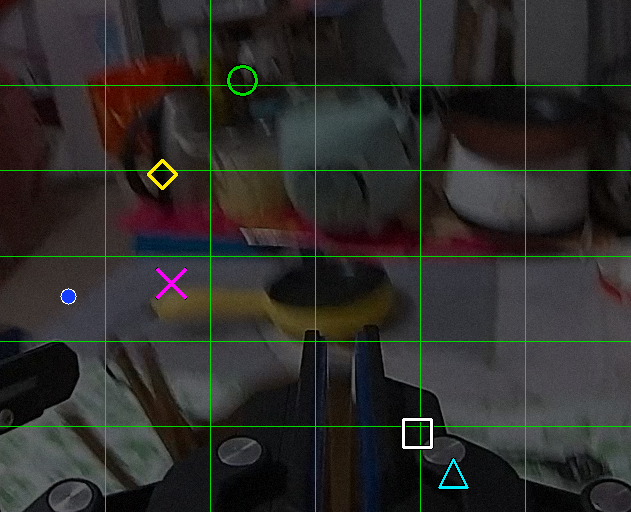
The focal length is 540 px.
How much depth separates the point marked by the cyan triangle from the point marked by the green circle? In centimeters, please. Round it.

About 186 cm.

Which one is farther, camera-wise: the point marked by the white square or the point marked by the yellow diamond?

The point marked by the yellow diamond.

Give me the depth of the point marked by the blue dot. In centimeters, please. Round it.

About 168 cm.

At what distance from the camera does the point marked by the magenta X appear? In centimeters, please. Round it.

About 82 cm.

